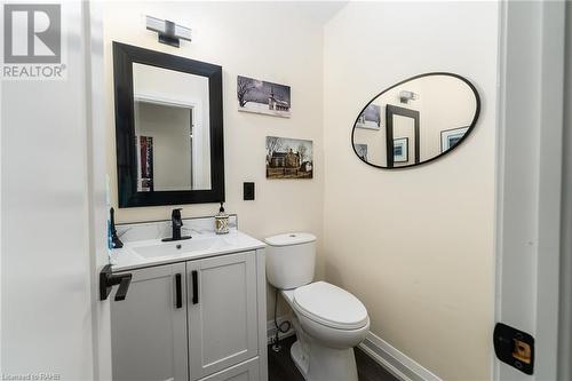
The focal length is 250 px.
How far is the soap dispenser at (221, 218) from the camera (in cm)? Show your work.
Endpoints: (221, 202), (222, 234)
Physical span ≈ 20.4 cm
Span in pixels = √((222 − 221)² + (234 − 202)²) = 32 px
Depth = focal length × physical span / span in pixels = 250 × 20.4 / 32 = 159.4 cm
